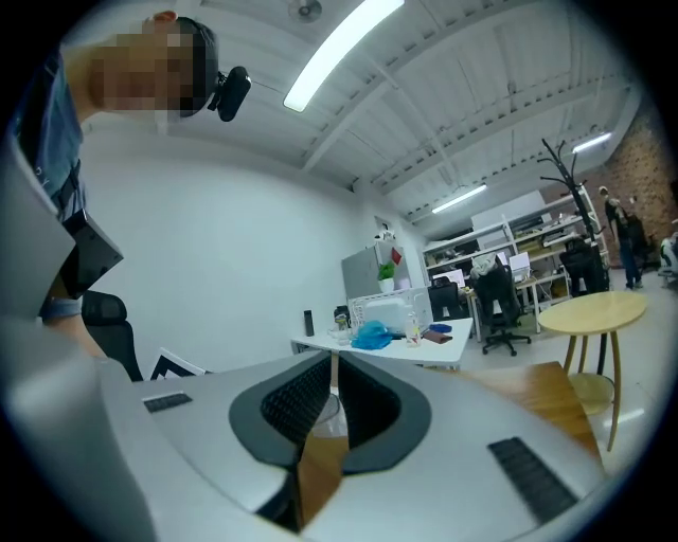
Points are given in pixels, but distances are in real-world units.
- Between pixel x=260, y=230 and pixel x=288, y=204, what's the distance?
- 0.44 m
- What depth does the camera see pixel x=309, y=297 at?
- 1.44 m
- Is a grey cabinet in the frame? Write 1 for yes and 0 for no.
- 1
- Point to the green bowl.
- green bowl not visible
